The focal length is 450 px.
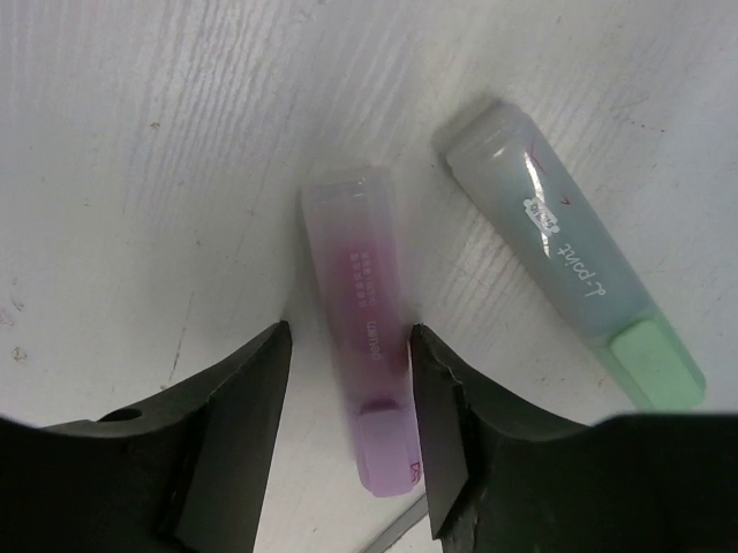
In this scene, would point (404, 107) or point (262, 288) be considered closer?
point (404, 107)

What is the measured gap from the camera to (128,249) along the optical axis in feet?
0.44

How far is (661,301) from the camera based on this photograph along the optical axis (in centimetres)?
14.5

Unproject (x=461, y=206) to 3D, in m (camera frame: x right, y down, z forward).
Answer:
(0.027, -0.022, 0.130)

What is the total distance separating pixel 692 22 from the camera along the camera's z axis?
109 millimetres

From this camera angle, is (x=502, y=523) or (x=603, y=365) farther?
(x=603, y=365)

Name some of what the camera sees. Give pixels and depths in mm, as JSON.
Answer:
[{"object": "purple highlighter", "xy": [358, 380], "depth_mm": 140}, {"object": "green highlighter", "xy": [565, 277], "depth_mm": 128}]

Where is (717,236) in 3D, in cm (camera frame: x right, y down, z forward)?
(10.5, -1.4, 13.5)

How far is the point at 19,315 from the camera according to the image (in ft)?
0.47

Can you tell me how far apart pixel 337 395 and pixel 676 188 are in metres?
0.12

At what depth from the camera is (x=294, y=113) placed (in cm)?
11.8

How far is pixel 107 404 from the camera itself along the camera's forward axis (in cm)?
16.1

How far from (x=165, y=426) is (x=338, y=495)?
5.45 inches

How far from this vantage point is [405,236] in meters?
0.13

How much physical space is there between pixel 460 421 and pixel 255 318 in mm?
89

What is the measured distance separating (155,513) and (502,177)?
0.10 metres

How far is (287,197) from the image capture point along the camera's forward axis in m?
0.13

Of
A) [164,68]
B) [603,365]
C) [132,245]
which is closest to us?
[164,68]
